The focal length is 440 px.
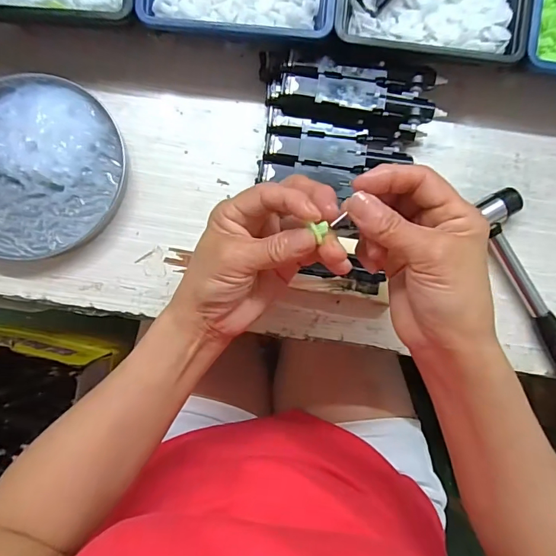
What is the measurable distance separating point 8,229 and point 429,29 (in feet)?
1.22

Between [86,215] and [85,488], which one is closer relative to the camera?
[85,488]

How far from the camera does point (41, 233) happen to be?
35.5 cm

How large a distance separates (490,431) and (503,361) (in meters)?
0.04

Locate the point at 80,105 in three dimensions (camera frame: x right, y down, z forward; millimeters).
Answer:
(-156, -138, 349)

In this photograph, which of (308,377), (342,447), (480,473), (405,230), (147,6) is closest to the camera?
(405,230)

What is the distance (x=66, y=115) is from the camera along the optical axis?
0.35 meters

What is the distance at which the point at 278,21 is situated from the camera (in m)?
0.34

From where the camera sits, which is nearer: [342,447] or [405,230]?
[405,230]

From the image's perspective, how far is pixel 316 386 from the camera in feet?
1.60

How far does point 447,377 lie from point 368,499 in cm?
16.9

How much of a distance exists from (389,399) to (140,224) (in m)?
0.29

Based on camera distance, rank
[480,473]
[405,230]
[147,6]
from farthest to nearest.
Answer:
[147,6], [480,473], [405,230]

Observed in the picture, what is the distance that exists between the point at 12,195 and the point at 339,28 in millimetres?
287

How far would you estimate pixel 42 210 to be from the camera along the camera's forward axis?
0.36 m

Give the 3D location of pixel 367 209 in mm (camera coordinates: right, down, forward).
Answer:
(49, -38, 238)

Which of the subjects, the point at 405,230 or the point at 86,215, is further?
the point at 86,215

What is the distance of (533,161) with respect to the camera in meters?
0.37

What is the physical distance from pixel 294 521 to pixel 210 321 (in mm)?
143

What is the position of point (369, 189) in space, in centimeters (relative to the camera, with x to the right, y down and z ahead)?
(5.0, -4.9, 23.8)

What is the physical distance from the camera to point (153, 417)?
29.1 cm

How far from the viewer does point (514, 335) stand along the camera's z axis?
14.01 inches

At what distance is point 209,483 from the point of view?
336 millimetres
